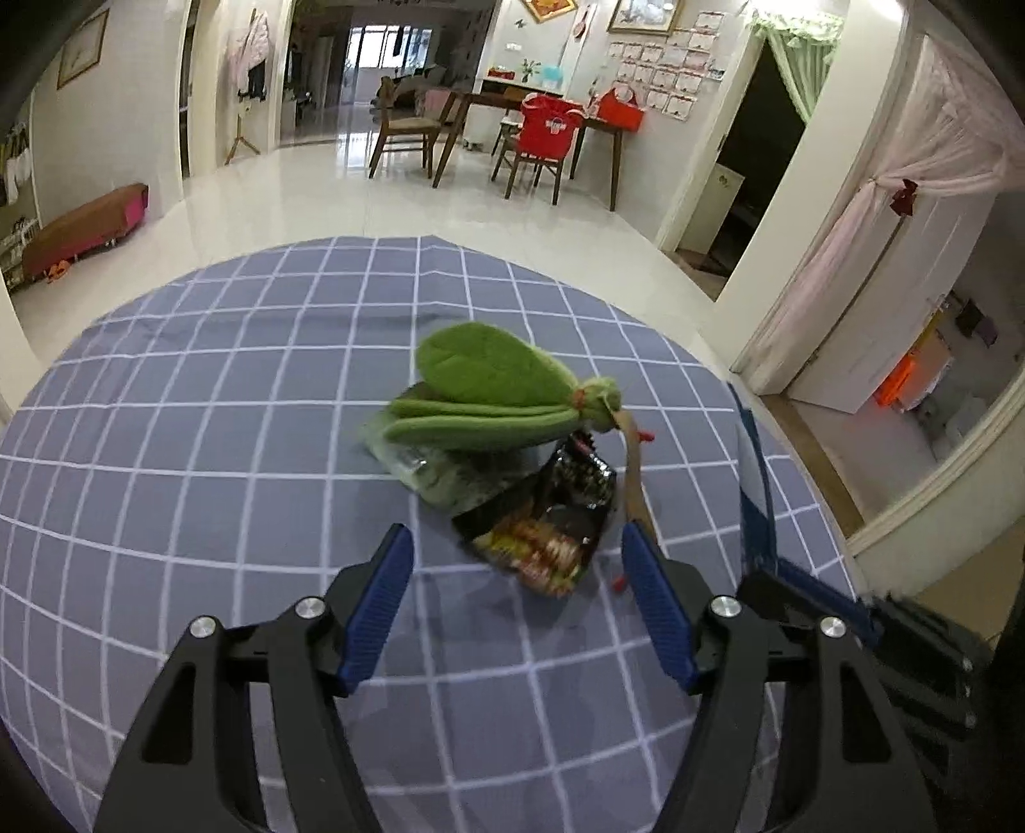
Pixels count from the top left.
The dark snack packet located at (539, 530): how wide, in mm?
51 mm.
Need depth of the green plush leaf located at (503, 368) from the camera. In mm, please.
136 mm.
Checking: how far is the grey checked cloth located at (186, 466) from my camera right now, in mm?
117 mm.
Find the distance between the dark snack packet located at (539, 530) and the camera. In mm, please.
125 mm.
